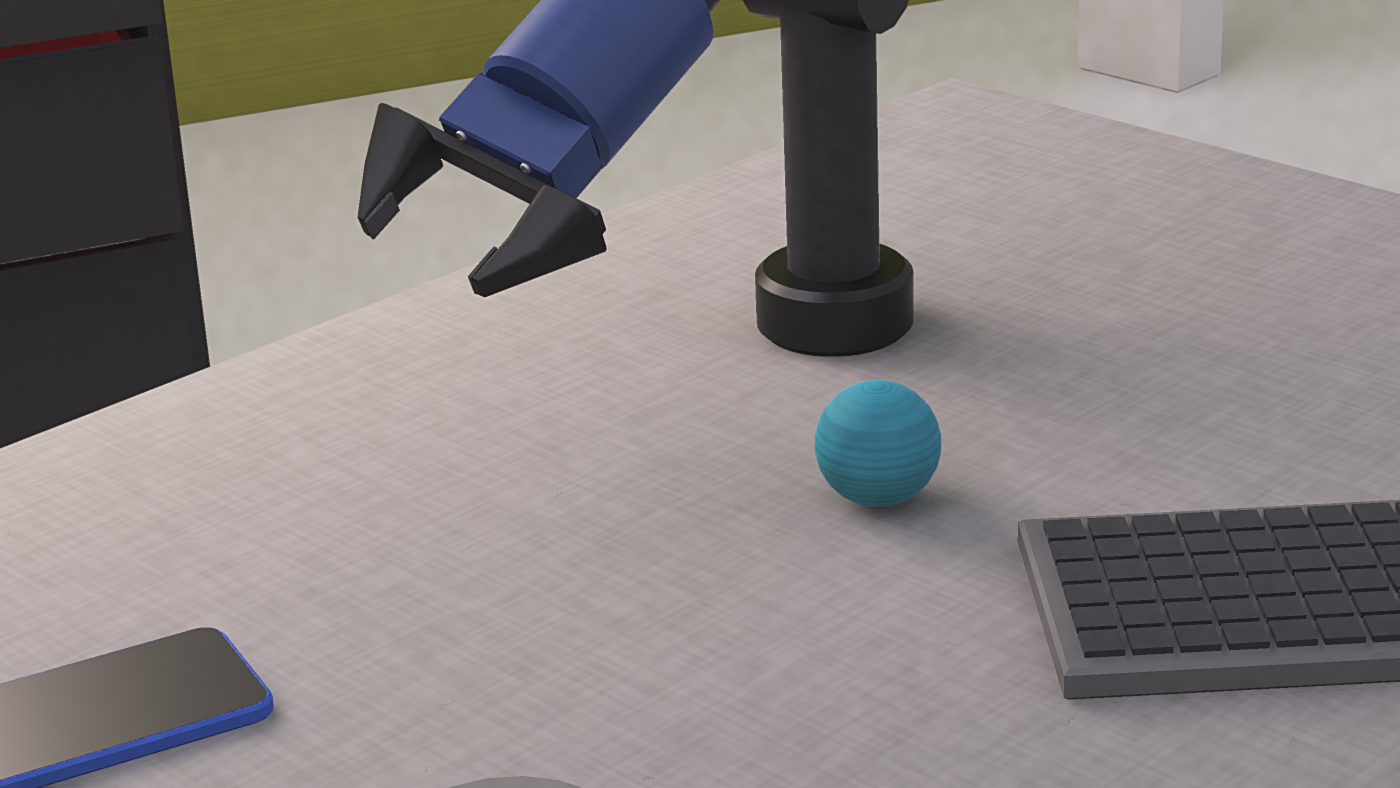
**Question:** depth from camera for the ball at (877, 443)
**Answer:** 1.21 meters

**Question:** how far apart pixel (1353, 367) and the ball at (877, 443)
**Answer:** 0.29 meters

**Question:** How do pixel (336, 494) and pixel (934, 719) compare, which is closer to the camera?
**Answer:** Pixel (934, 719)

